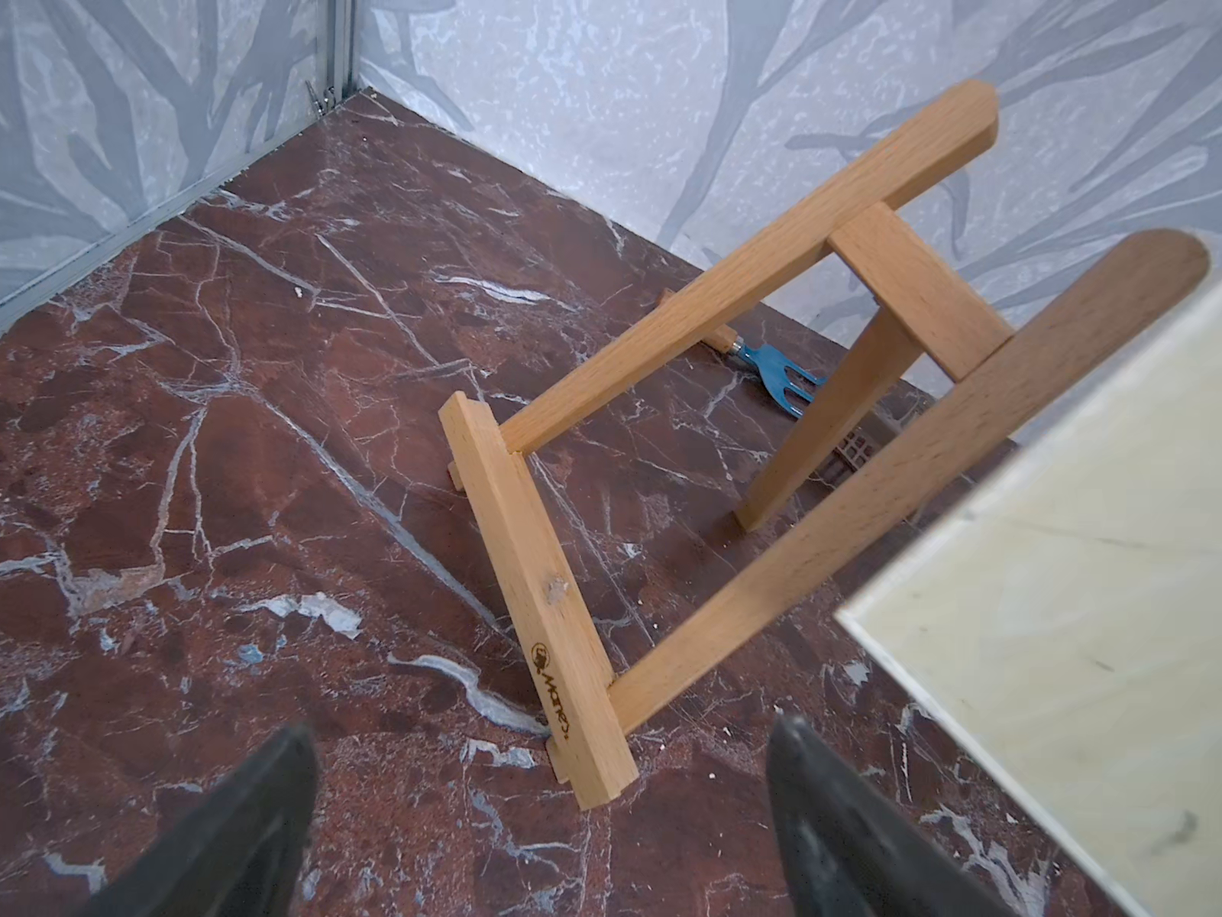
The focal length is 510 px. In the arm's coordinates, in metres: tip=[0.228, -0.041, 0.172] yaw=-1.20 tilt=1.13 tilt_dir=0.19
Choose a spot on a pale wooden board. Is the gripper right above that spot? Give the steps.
Pale wooden board: at (1071, 619)
Spot straight below the gripper: (399, 809)
Error right in the image ≈ 0.092 m
Error up in the image ≈ 0.018 m
Image right, in the arm's axes = (cos(yaw), sin(yaw)) = (cos(-1.20), sin(-1.20)) = (0.362, -0.932)
Image up, in the arm's axes = (-sin(yaw), cos(yaw)) = (0.932, 0.362)
Move = error right × image right + error up × image up = 0.092 × (0.362, -0.932) + 0.018 × (0.932, 0.362) = (0.050, -0.079) m
Goal = tip + move = (0.228, -0.041) + (0.050, -0.079) = (0.278, -0.120) m
Distance to move = √(0.050² + (-0.079)²) = 0.093 m
Lined up (within 0.02 m)? 0.093 ≥ 0.02, so no
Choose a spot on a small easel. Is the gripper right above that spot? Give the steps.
Small easel: at (1010, 371)
Spot straight below the gripper: (399, 809)
Error right in the image ≈ 0.124 m
Error up in the image ≈ 0.087 m
Image right, in the arm's axes = (cos(yaw), sin(yaw)) = (cos(-1.20), sin(-1.20)) = (0.362, -0.932)
Image up, in the arm's axes = (-sin(yaw), cos(yaw)) = (0.932, 0.362)
Move = error right × image right + error up × image up = 0.124 × (0.362, -0.932) + 0.087 × (0.932, 0.362) = (0.126, -0.084) m
Goal = tip + move = (0.228, -0.041) + (0.126, -0.084) = (0.354, -0.125) m
Distance to move = √(0.126² + (-0.084)²) = 0.151 m
Lined up (within 0.02 m)? 0.151 ≥ 0.02, so no
